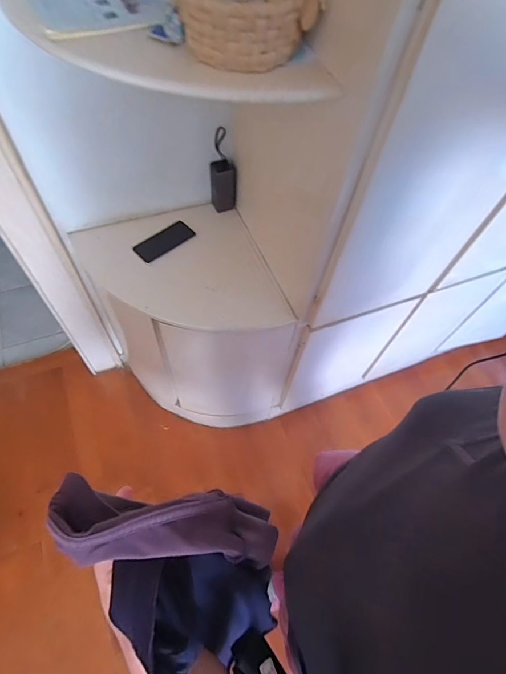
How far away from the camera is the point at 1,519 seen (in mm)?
1297

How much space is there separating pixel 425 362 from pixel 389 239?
1.07 meters

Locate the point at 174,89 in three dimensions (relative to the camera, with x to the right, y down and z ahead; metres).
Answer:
(-0.098, -0.308, 0.468)

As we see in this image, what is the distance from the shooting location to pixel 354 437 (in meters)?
1.49

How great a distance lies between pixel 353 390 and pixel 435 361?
1.334ft

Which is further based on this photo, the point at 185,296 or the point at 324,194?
the point at 324,194

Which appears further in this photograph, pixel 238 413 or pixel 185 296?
pixel 238 413

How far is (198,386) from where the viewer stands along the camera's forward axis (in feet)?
3.88

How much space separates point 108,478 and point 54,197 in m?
0.91

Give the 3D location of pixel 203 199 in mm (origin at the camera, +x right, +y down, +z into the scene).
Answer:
(-136, -378, 1037)

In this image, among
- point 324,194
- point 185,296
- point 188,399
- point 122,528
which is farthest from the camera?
point 188,399

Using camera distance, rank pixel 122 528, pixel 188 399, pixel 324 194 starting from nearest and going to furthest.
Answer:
1. pixel 122 528
2. pixel 324 194
3. pixel 188 399

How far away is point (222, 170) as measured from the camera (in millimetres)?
971

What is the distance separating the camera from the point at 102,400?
1.46 m

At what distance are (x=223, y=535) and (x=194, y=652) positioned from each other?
0.07m

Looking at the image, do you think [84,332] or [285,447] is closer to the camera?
[84,332]

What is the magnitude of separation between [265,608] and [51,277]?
95.4 cm

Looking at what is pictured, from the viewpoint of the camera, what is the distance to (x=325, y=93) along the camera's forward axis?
20.30 inches

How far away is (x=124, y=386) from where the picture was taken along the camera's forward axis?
1.51m

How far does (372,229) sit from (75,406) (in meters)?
1.26

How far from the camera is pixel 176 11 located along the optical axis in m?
0.46

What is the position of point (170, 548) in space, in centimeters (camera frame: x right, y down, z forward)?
(-5.7, 14.7, 26.3)

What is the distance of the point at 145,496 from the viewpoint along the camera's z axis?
1.28 meters
